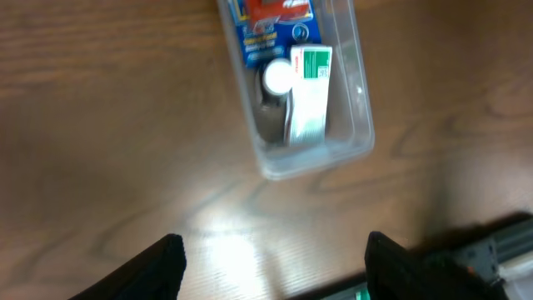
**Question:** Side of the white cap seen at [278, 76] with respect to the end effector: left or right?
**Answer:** My answer: right.

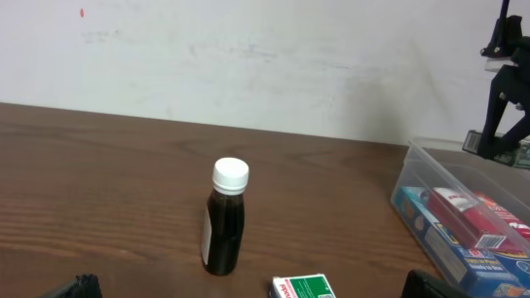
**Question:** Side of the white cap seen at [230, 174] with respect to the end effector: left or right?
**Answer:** My answer: left.

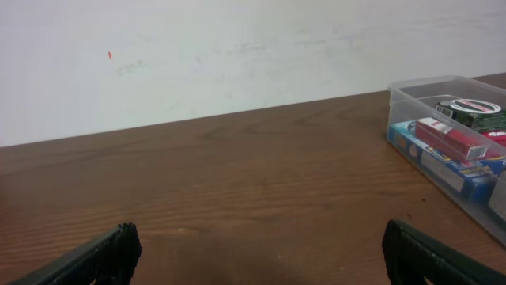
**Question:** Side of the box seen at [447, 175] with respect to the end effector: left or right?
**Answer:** My answer: right.

